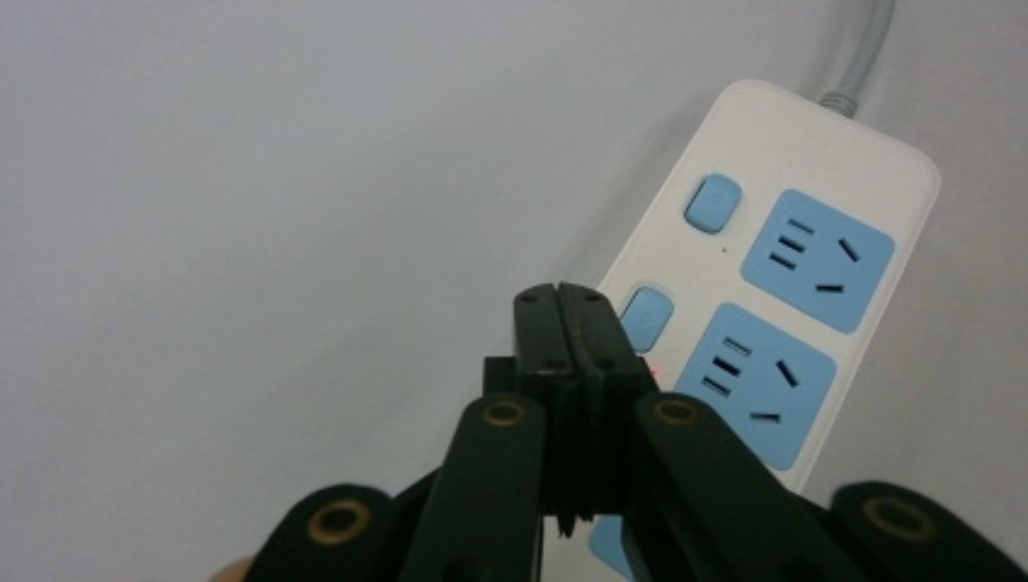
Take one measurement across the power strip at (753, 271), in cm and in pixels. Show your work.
Real size ~ 7.2 cm
Endpoints: (643, 219), (875, 330)
Size in the image = sqrt((875 - 643)**2 + (330 - 219)**2) = 257 px
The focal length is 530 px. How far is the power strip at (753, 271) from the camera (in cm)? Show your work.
Depth = focal length * real size / size in the image = 530 * 7.2 / 257 = 14.8 cm
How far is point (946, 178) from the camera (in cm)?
19.2
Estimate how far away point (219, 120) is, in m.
0.216
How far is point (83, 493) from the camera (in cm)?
17.0
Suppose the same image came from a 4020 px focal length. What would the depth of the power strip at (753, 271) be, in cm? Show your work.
Depth = focal length * real size / size in the image = 4020 * 7.2 / 257 = 112.6 cm
